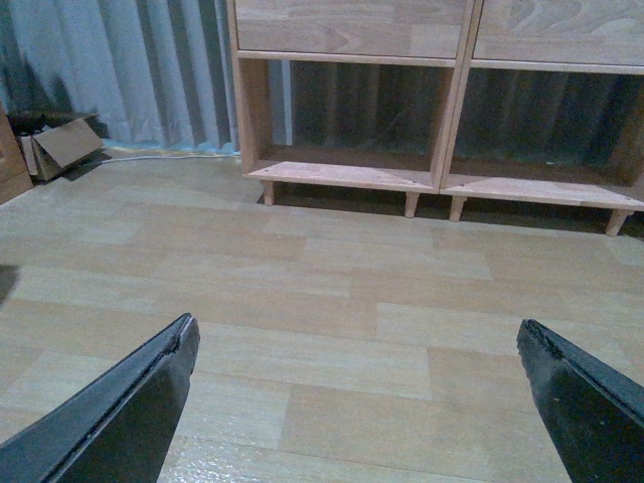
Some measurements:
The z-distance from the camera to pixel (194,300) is eighty-nine centimetres.
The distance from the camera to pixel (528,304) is ninety-one centimetres.
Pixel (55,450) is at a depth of six centimetres.
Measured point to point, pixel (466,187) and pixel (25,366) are one hundred seventeen centimetres apart.
